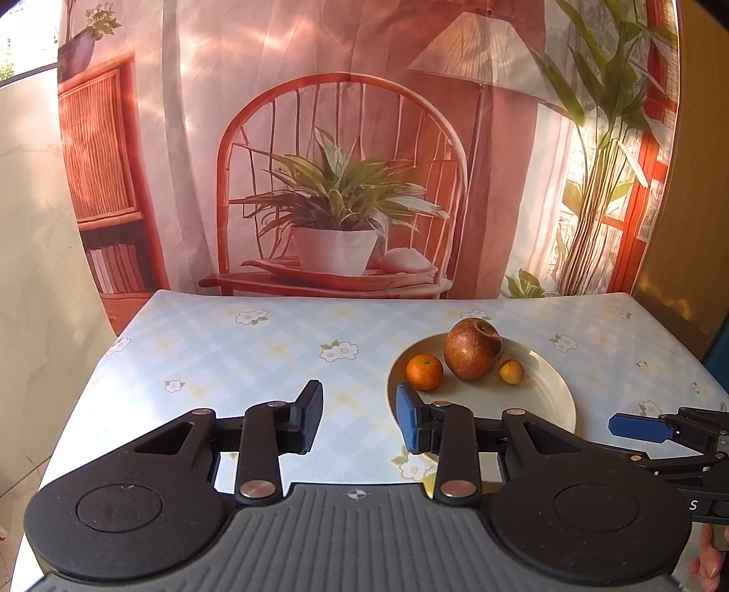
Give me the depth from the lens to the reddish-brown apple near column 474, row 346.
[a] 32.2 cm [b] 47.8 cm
a
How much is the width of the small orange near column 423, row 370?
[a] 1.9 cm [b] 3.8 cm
b
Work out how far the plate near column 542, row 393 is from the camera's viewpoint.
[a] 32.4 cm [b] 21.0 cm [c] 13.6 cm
a
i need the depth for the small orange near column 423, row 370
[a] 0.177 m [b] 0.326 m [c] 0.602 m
b
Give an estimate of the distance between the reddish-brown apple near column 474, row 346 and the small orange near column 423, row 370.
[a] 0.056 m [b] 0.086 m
a
